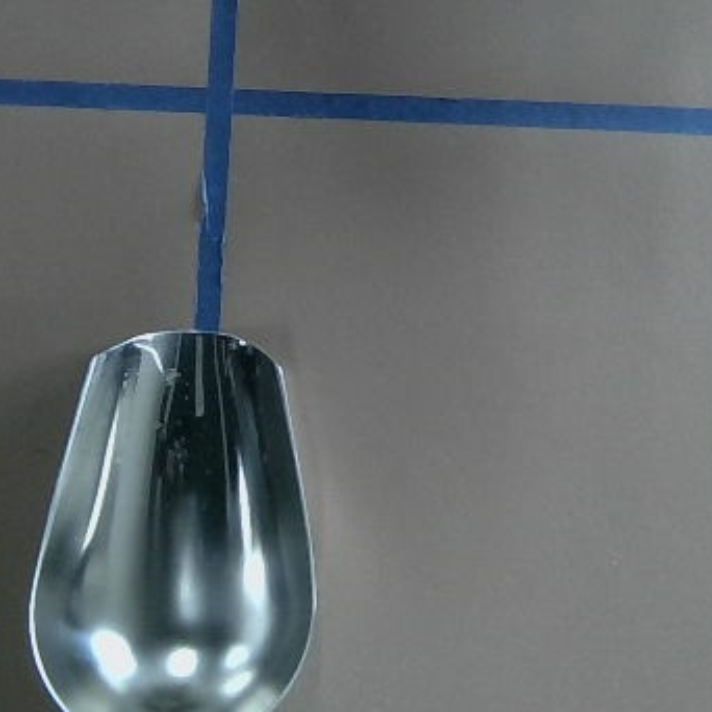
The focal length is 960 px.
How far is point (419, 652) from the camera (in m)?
0.371
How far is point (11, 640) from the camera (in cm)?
37.3
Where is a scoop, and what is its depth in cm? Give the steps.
Location: (175, 586)
Edges: (36, 570), (311, 625)
Size in the image = sqrt((311 - 36)^2 + (625 - 570)^2) = 280 px
True size ≈ 9.9 cm
Depth = focal length * true size / size in the image = 960 * 9.9 / 280 = 33.9 cm
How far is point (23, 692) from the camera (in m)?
0.373
